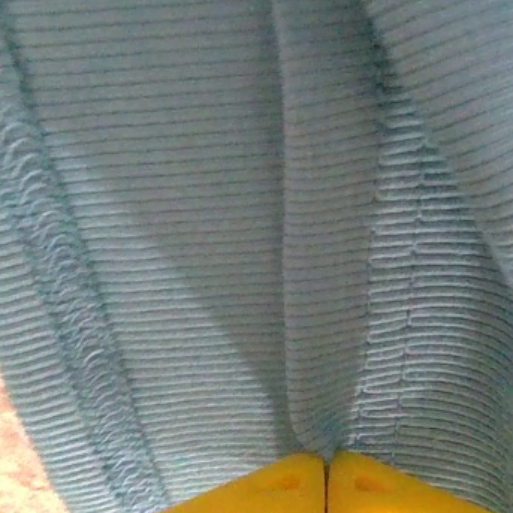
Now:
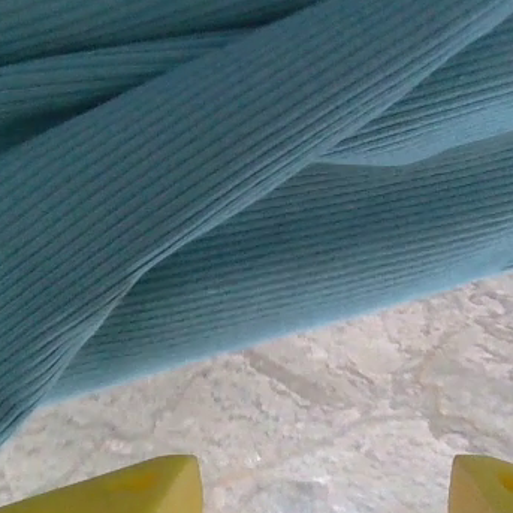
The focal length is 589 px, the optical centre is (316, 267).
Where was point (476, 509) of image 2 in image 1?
on the gripper
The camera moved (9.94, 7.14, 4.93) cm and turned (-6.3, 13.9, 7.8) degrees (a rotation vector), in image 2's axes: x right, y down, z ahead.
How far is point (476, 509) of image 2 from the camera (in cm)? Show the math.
In image 1: it moves with the camera, so can't triangulate
Estimated depth ≈ 7.8 cm
